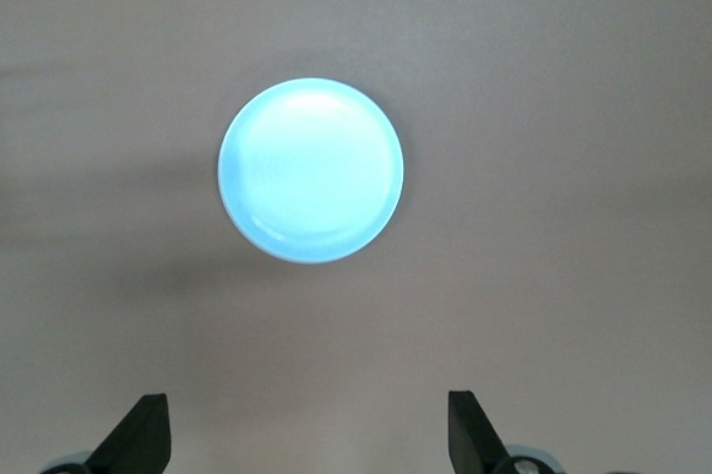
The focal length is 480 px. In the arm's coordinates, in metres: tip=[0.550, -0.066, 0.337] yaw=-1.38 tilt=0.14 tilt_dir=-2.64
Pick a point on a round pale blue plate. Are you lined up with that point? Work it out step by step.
Round pale blue plate: pixel (310, 153)
Spot straight below the gripper: (311, 203)
Offset right in the picture ≈ 0.000 m
Offset up in the picture ≈ 0.053 m
Picture right, in the arm's axes = (cos(yaw), sin(yaw)) = (cos(-1.38), sin(-1.38)) = (0.190, -0.982)
Picture up, in the arm's axes = (-sin(yaw), cos(yaw)) = (0.982, 0.190)
Move = offset right * picture right + offset up * picture up = 0.000 * (0.190, -0.982) + 0.053 * (0.982, 0.190) = (0.052, 0.010) m
New position = tip + move = (0.550, -0.066) + (0.052, 0.010) = (0.602, -0.056) m
Distance to move = sqrt(0.052^2 + 0.010^2) = 0.053 m
Lined up (within 0.02 m)? 0.053 >= 0.02, so no
